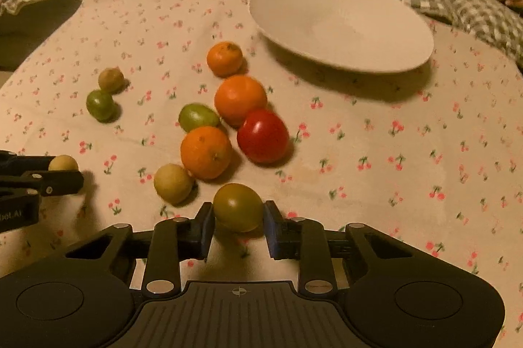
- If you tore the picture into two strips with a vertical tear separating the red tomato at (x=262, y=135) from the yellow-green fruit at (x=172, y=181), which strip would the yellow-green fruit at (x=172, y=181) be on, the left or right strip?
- left
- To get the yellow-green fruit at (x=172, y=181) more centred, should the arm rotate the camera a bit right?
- no
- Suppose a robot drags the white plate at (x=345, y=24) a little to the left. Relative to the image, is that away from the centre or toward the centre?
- toward the centre
